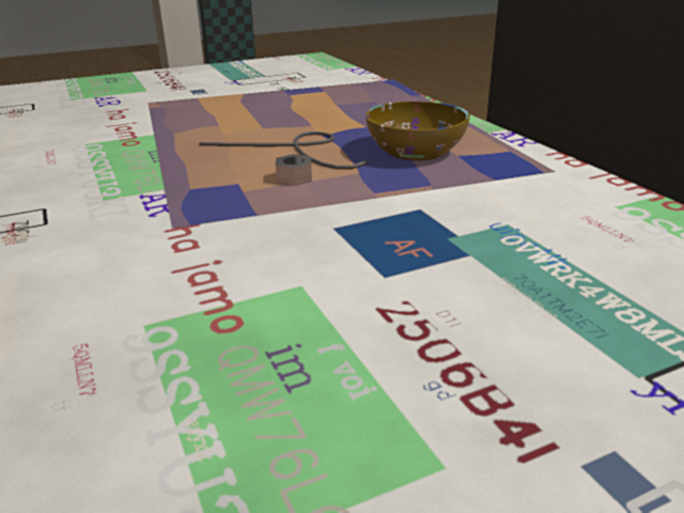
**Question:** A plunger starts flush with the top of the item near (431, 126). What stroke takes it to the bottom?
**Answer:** Approximately 2.3cm.

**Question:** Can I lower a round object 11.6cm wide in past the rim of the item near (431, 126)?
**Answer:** No.

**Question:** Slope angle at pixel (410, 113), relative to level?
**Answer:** Approximately 70 deg.

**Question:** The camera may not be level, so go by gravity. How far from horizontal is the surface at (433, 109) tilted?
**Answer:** Approximately 79 deg.

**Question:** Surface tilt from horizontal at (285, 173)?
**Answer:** Approximately 90 deg.

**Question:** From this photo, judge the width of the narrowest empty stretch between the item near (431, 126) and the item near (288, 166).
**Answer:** Approximately 5.6cm.

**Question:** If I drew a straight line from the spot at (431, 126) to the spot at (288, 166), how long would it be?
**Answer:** Approximately 14.8cm.

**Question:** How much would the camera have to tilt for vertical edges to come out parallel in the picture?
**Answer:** Approximately 29 deg.

